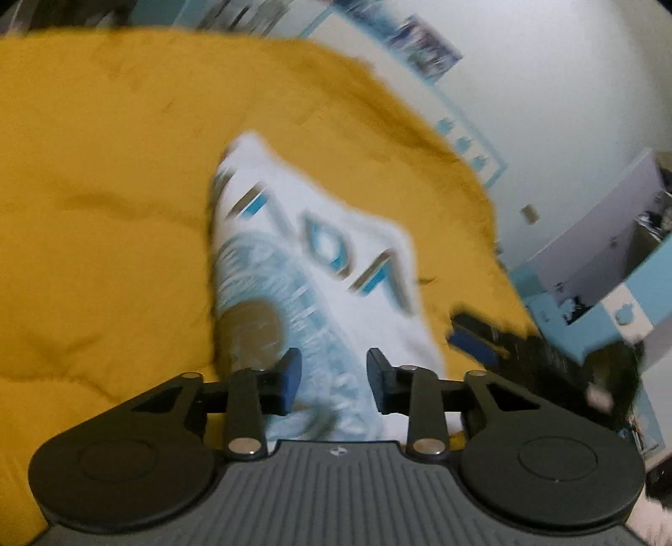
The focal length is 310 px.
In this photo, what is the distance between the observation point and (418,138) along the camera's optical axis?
1.508 m

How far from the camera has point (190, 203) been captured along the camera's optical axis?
24.9 centimetres

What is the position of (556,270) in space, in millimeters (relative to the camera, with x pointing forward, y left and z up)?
(1853, -1541, 71)

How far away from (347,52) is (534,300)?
2162 millimetres

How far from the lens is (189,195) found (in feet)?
0.832

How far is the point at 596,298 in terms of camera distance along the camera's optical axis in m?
1.913

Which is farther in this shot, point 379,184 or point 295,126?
point 379,184

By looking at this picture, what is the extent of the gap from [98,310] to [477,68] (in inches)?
86.88

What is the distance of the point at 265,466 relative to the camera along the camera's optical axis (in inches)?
2.16

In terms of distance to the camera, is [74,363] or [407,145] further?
[407,145]

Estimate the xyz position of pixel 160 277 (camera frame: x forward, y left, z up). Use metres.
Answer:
(0.172, 0.111, 0.002)

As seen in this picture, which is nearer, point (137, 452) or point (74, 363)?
point (137, 452)

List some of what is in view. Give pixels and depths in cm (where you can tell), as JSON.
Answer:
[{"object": "wide mustard-yellow bedspread", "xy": [105, 219], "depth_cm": 15.9}, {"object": "small white T-shirt", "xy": [336, 252]}]

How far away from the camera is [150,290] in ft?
0.525

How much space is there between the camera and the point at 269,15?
1287 mm

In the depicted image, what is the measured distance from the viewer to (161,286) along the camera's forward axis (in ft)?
0.557

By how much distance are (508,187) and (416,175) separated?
114.8 cm

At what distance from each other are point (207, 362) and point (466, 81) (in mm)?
2138
